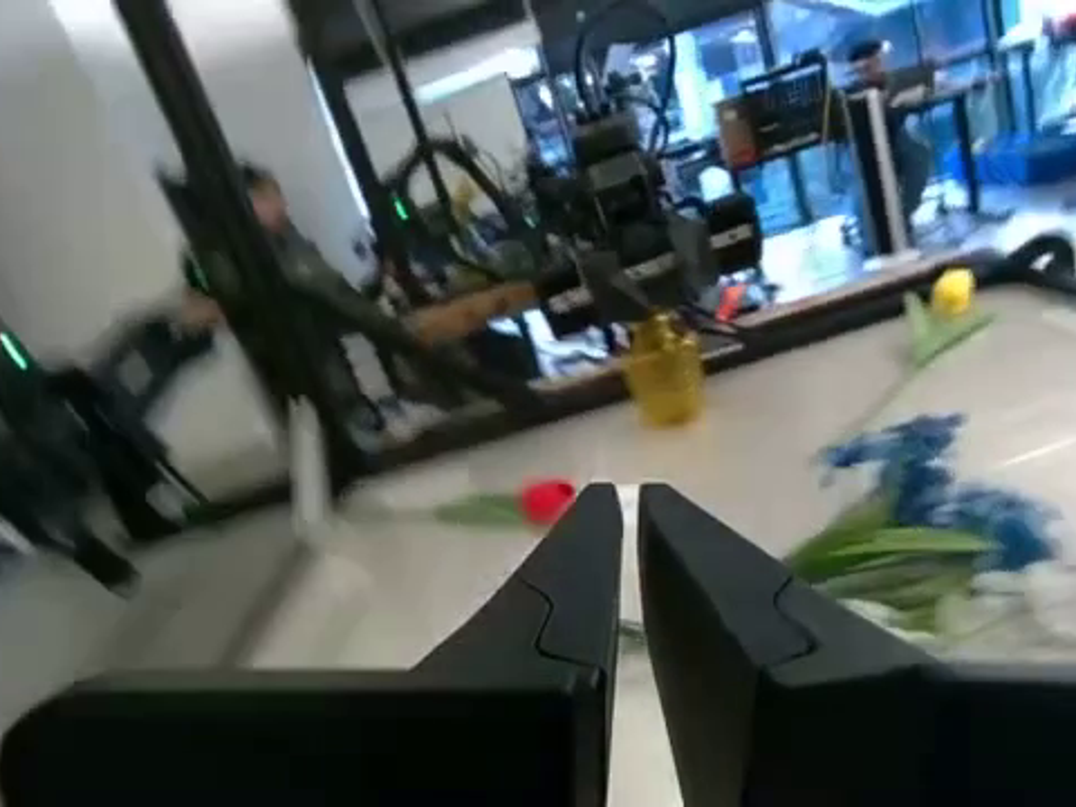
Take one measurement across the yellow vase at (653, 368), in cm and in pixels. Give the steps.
Actual size ≈ 6.9 cm
Edges: (624, 368), (702, 368)
Size in pixels = 702 - 624 = 78 px
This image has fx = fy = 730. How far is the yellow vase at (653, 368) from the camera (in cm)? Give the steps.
Depth = focal length × actual size / size in pixels = 730 × 6.9 / 78 = 64.6 cm
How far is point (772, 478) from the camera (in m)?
0.49
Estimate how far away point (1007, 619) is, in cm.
32.2
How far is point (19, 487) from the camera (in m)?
0.64
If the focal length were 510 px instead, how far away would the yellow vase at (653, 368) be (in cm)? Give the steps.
Depth = focal length × actual size / size in pixels = 510 × 6.9 / 78 = 45.1 cm
